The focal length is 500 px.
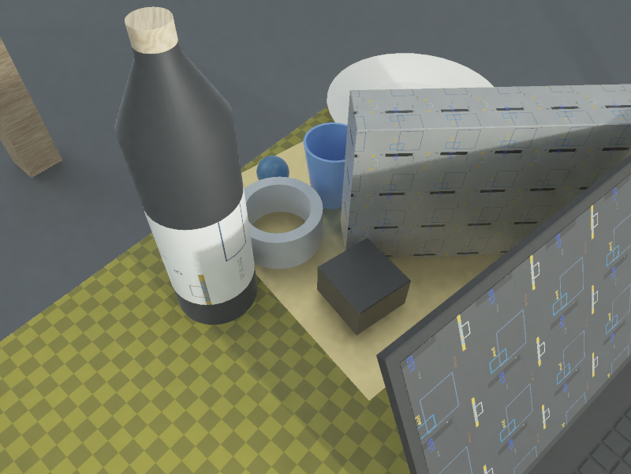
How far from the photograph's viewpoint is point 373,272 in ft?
1.699

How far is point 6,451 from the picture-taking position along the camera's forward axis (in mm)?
445

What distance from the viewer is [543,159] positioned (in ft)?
1.563

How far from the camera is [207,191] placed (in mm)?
384

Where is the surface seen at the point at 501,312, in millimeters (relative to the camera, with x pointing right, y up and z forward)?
(124, -50, 334)

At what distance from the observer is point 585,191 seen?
1.208 ft

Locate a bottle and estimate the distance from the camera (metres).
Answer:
[186,172], 0.362 metres

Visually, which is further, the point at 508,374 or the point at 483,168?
the point at 483,168

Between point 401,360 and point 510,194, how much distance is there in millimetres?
294

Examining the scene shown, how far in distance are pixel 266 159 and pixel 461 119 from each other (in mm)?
267

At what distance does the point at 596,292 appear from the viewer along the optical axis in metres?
0.409

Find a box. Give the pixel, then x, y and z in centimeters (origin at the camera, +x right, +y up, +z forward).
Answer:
(362, 285), at (4.8, -4.9, 50.8)

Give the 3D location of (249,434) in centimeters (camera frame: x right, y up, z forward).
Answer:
(-6.0, -18.1, 45.6)

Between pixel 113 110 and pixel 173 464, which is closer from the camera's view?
pixel 173 464

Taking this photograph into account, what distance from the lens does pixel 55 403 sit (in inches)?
18.63

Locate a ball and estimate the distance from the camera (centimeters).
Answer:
(272,167), 62.5 centimeters

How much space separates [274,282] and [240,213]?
145mm

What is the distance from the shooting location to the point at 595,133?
455mm

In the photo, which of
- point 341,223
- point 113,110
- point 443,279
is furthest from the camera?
point 113,110

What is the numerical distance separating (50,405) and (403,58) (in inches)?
27.56
